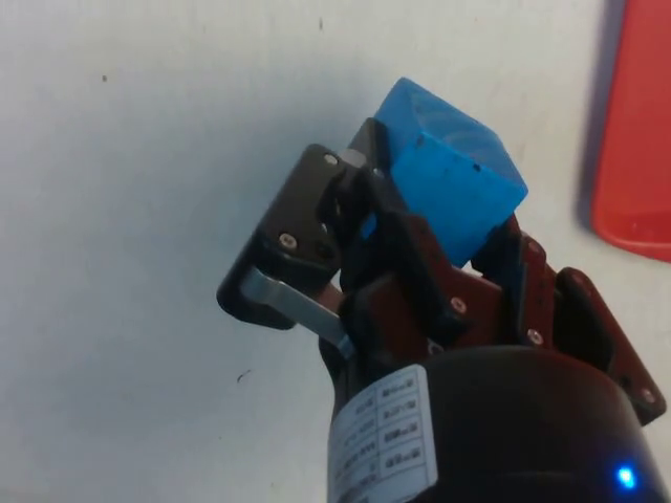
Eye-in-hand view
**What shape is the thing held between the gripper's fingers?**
A cube

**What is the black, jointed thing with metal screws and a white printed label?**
A robotic gripper

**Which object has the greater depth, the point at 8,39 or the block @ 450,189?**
The point at 8,39.

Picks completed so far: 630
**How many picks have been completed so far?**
So far, 630 picks have been completed.

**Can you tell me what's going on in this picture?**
A black robotic gripper is holding a blue block above a pale surface, with part of a red object at the right edge.

